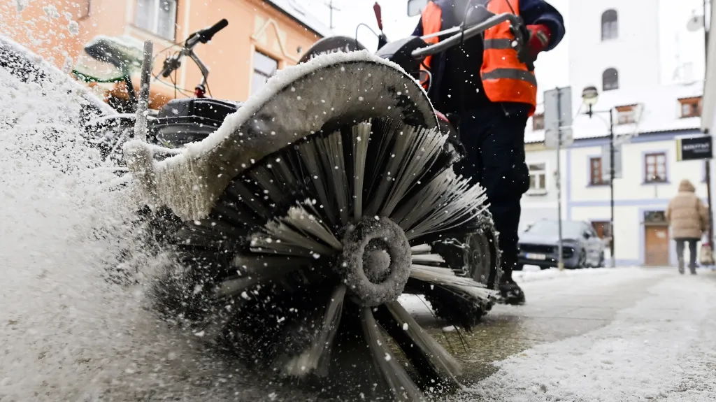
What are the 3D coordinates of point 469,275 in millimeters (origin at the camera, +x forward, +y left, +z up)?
(2072, -454, -302)

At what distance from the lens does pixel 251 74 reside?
21.6 ft

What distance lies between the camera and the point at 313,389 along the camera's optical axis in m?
1.06

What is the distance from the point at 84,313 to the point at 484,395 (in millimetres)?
911

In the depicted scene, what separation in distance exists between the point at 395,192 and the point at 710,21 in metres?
12.0

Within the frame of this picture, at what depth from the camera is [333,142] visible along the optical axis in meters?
1.07

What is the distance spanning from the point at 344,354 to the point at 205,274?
1.13ft

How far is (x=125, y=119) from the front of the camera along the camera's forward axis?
1350mm

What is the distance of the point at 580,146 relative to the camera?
86.7 feet

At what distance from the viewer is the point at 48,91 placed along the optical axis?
4.10 ft

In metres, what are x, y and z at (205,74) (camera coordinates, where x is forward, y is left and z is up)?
(2.21, 0.66, 0.55)

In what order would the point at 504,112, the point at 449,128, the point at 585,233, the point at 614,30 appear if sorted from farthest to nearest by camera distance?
the point at 614,30 > the point at 585,233 > the point at 504,112 > the point at 449,128

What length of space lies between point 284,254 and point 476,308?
650 millimetres

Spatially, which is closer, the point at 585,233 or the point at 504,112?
the point at 504,112

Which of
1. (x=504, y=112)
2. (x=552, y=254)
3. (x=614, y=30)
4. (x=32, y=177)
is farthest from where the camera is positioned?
(x=614, y=30)

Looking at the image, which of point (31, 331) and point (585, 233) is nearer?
point (31, 331)

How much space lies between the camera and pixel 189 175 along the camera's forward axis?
944mm

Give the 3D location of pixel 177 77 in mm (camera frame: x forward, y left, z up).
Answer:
(2564, 911, 624)

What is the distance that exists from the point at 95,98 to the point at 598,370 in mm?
1569

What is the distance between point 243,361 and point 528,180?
2029 mm

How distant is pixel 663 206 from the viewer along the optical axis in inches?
984

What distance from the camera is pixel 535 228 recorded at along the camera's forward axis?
14.0 m

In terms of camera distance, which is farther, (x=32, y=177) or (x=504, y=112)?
(x=504, y=112)
